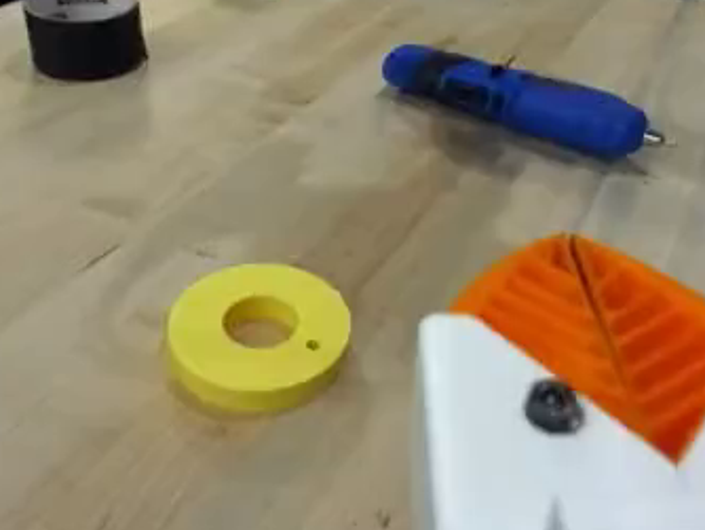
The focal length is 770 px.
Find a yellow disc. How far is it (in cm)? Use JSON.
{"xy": [237, 379], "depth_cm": 34.2}
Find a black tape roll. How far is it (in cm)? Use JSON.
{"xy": [83, 15], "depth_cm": 57.1}
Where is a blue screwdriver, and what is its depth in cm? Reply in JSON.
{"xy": [570, 115], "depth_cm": 54.5}
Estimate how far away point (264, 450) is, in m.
0.330
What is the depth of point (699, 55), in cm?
74.4
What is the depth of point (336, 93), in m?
0.608
